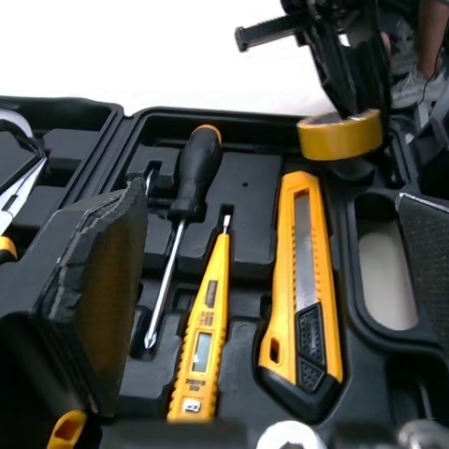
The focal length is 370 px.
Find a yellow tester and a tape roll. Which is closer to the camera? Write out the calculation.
Yellow tester: pixel (196, 388), depth ≈ 15.2 cm
Tape roll: pixel (329, 137), depth ≈ 20.9 cm
Compare the depths: 15.2 < 20.9
Answer: yellow tester
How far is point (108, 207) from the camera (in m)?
0.08
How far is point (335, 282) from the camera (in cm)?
18.8
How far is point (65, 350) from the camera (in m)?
0.06
